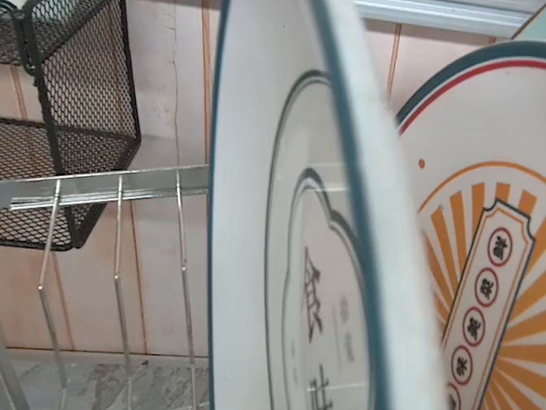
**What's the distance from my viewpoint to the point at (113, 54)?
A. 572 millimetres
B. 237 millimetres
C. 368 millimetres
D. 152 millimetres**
C. 368 millimetres

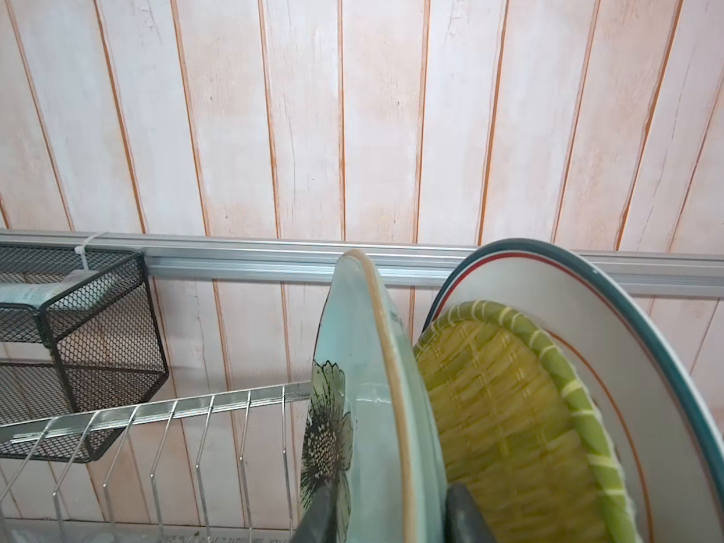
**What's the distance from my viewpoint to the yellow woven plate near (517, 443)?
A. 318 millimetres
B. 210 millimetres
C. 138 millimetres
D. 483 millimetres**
C. 138 millimetres

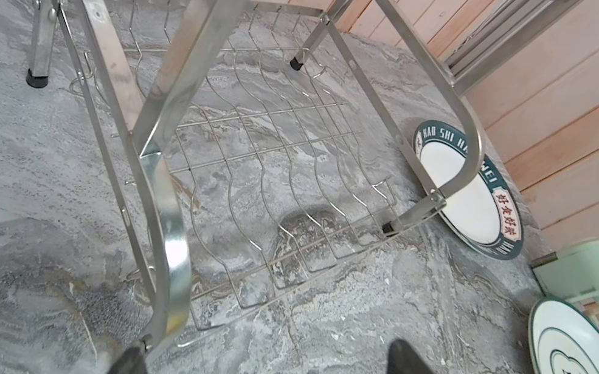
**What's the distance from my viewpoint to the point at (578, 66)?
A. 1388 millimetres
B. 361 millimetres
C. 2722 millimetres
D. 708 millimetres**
D. 708 millimetres

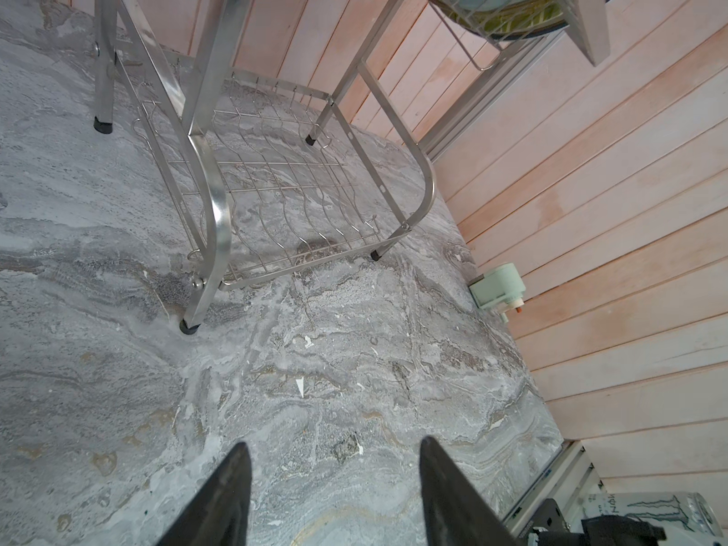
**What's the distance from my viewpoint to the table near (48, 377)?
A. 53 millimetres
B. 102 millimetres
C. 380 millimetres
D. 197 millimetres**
D. 197 millimetres

